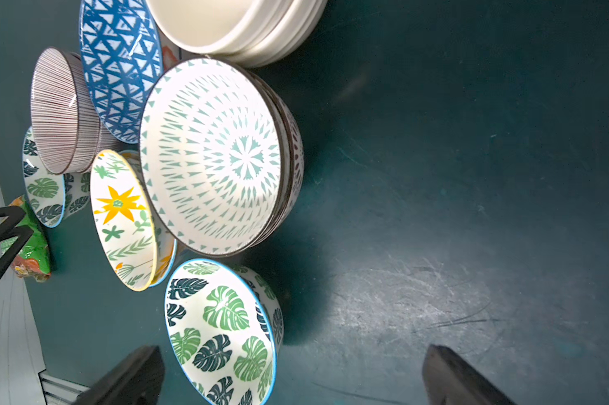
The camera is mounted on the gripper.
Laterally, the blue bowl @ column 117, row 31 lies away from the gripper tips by 151mm left.
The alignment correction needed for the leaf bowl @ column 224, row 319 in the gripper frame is 57mm left and 119mm down.
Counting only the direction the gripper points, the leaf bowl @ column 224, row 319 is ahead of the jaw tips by 129mm.
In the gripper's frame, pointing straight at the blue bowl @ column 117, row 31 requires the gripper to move up.
